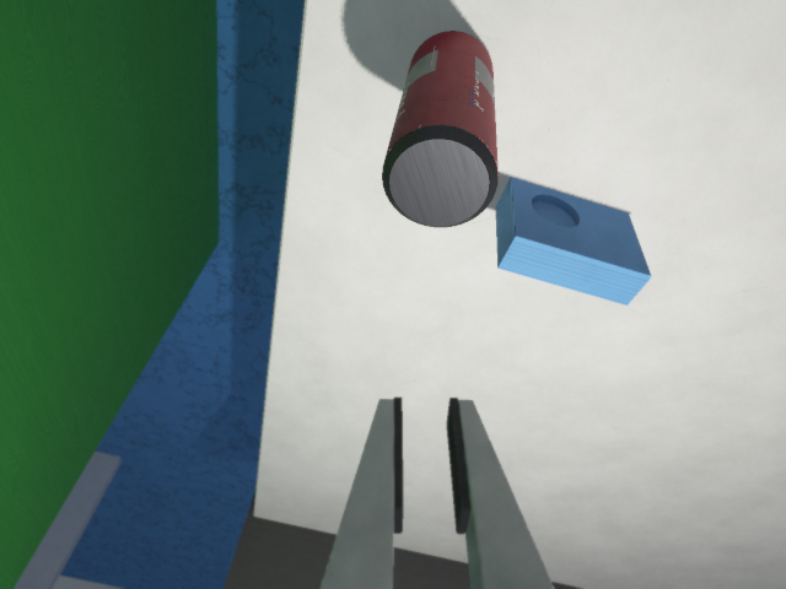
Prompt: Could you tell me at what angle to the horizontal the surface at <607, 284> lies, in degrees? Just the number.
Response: 0

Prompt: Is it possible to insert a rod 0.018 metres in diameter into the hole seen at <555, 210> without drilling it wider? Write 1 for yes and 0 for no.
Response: 1

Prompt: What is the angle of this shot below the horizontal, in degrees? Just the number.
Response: 46

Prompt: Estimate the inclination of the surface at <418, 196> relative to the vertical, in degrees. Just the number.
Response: 90

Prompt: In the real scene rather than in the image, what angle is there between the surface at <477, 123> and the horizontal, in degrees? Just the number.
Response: 90

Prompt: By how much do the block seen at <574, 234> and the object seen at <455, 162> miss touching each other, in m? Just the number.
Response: 0.060

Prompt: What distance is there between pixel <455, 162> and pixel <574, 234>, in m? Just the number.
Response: 0.151

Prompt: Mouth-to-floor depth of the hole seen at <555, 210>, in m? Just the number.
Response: 0.006

